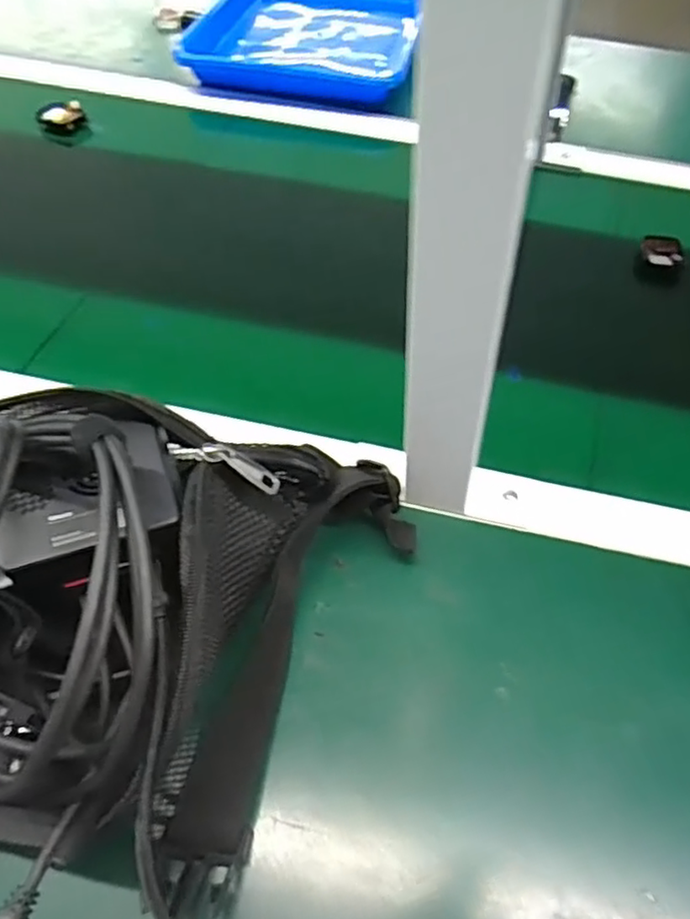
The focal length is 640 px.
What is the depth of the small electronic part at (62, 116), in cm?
64.3
